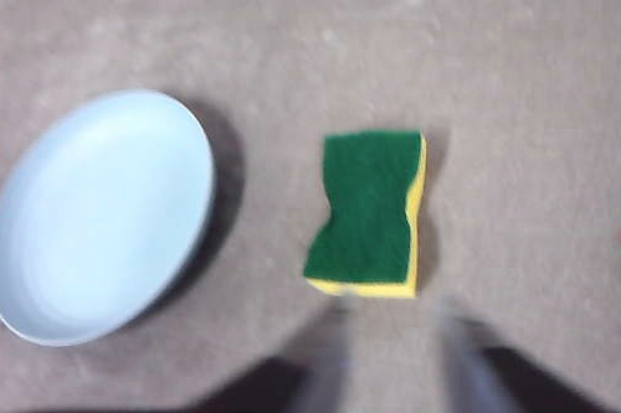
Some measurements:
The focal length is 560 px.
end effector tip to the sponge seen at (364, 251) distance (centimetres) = 19.7
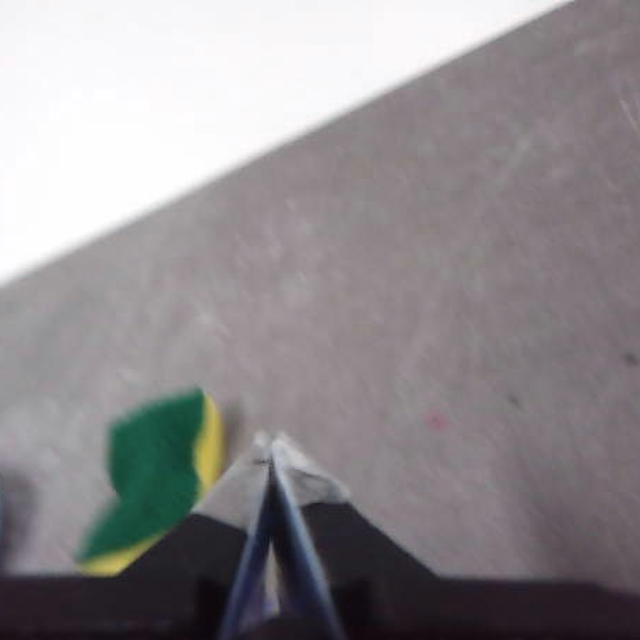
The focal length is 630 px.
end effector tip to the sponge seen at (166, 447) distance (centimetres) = 21.8
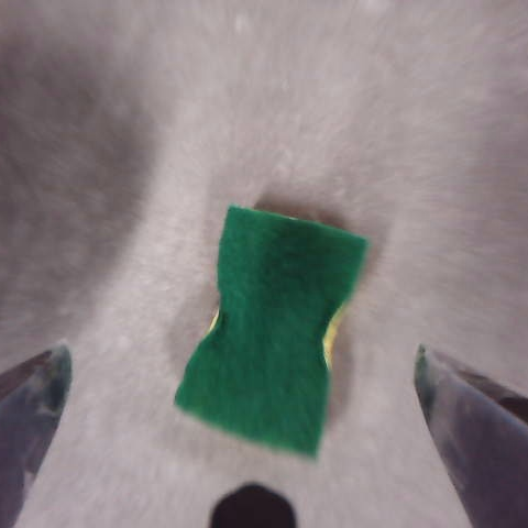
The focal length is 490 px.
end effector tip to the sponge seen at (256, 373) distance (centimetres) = 8.9
